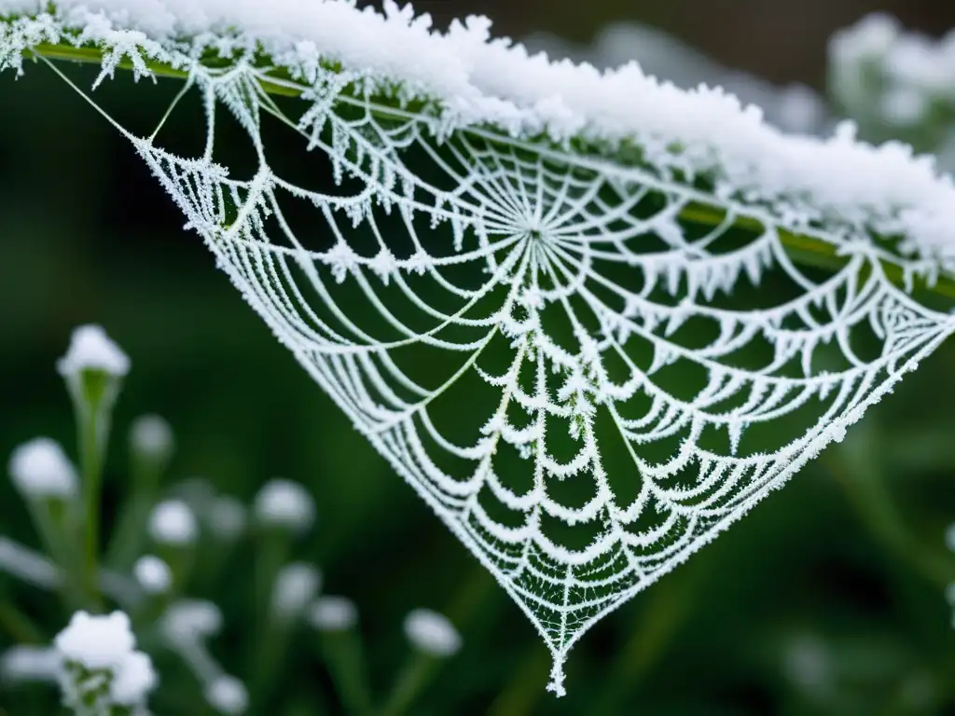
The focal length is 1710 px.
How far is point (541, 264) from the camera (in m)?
0.25
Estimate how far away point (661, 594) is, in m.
0.34
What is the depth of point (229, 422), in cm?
37.5
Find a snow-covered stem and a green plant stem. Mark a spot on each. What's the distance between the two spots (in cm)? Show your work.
Snow-covered stem: pixel (92, 424), depth ≈ 25.4 cm
Green plant stem: pixel (90, 489), depth ≈ 25.5 cm
Gap in the image plane ≈ 1.0 cm
Depth gap = 25.5 - 25.4 = 0.1 cm
Distance = √(gap in the image plane² + depth gap²) = √(1.0² + 0.1²) = 1.0 cm
